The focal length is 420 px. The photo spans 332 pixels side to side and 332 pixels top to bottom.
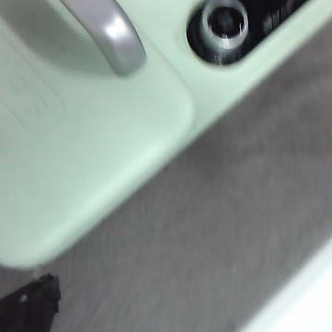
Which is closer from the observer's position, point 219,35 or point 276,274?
point 219,35

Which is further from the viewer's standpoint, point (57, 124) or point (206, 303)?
point (206, 303)

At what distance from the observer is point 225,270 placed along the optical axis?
0.352 metres

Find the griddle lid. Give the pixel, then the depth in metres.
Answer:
[33,129], 0.269 metres

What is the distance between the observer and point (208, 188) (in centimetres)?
35.9

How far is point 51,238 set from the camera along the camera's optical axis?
0.262 metres

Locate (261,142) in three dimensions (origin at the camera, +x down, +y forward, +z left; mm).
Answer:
(-22, 366, -85)

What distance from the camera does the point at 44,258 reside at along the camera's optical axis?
0.264m

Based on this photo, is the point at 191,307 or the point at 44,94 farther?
the point at 191,307

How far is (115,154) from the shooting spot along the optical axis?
0.269 m

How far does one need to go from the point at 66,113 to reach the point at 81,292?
15.6 centimetres

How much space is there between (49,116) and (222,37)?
0.423 ft

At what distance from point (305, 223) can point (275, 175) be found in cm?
5.1

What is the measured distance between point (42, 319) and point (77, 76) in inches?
7.35

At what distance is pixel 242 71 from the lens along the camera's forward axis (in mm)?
313

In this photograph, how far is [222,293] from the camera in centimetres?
35.0

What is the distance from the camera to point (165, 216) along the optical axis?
13.99 inches

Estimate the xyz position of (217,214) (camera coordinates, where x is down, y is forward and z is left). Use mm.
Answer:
(42, 357, -44)
